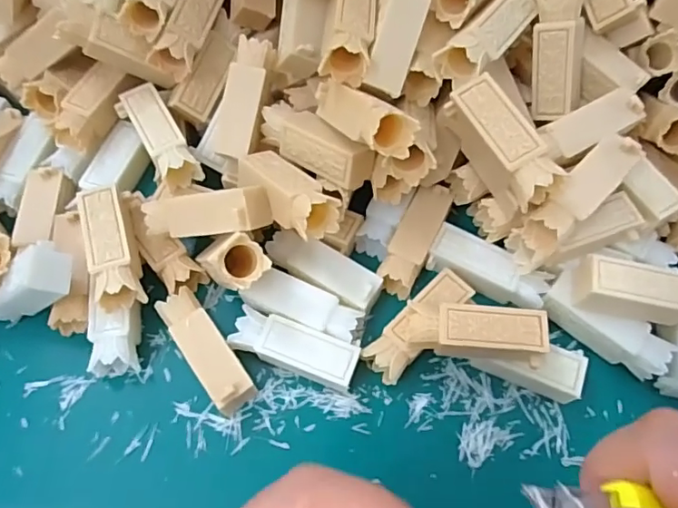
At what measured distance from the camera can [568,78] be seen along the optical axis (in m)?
0.26

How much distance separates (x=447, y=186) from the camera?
0.934 feet

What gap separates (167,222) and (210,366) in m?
0.07

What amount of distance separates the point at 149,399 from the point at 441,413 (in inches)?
5.59

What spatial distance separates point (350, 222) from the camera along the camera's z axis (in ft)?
0.91

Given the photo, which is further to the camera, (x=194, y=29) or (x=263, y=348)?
(x=194, y=29)

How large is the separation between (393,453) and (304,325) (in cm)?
7.3

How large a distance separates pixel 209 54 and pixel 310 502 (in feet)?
0.82

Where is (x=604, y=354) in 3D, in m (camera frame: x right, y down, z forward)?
(0.130, 0.049, 0.262)

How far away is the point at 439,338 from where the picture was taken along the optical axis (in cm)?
23.2

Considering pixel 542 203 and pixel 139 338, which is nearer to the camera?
pixel 542 203

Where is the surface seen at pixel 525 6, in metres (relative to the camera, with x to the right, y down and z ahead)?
(0.091, -0.120, 0.259)

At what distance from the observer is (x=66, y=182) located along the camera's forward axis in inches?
11.49

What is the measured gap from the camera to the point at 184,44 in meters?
0.27

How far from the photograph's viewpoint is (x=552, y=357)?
24.9 centimetres

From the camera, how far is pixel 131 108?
0.936ft

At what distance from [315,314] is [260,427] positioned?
0.195ft

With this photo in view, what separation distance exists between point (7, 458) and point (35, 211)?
0.12m

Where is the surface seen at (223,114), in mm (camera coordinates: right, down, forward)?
(-60, -72, 276)

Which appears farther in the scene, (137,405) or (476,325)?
(137,405)

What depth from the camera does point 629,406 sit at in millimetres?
257
